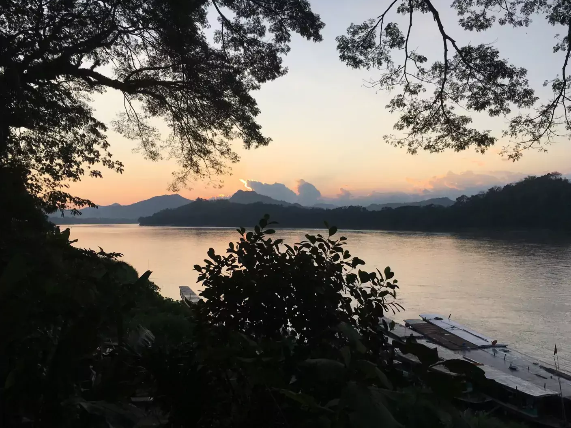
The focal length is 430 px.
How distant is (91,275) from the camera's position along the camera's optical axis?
3.03 meters

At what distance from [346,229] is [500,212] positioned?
17.6m

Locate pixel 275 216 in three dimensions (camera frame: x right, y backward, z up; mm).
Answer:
(-1100, -49646, -304)

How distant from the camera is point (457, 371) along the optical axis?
3.47 feet

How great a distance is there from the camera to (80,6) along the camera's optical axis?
4.95 meters

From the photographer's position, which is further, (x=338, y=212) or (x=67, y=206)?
(x=338, y=212)

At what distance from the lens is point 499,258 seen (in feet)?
116

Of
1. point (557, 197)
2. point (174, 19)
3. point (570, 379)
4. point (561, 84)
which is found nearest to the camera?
point (561, 84)

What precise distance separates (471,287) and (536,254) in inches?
526

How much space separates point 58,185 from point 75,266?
2.82m

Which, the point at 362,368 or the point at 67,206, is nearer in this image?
the point at 362,368

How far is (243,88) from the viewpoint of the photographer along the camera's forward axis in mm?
5820

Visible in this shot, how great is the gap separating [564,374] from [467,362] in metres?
16.5

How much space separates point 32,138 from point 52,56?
98 centimetres

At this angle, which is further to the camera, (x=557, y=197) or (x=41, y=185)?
(x=557, y=197)

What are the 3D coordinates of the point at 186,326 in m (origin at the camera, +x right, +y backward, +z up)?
(-1.95, -8.49, -2.21)

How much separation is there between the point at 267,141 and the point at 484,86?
2.94 metres

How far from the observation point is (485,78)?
171 inches

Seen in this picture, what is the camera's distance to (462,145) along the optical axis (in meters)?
4.61

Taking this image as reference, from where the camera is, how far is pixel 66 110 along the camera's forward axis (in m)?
5.11

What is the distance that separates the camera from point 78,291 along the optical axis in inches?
77.5

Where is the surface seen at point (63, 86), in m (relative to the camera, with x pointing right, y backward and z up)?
(-3.00, -5.82, 1.72)

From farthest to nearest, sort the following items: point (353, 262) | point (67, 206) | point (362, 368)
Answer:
point (67, 206) > point (353, 262) > point (362, 368)
